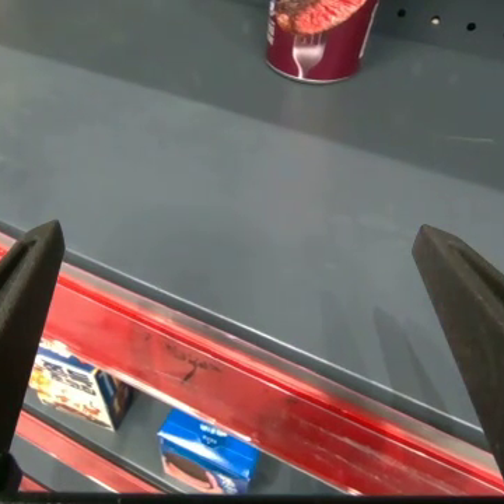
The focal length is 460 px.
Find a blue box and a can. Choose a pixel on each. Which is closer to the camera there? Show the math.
Blue box: at (209, 461), depth: about 46.4 cm
Can: at (318, 28), depth: about 26.1 cm
Comparison: 26.1 < 46.4
Answer: can
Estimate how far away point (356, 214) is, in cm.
20.5
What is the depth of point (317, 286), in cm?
17.6
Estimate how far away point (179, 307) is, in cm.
17.1
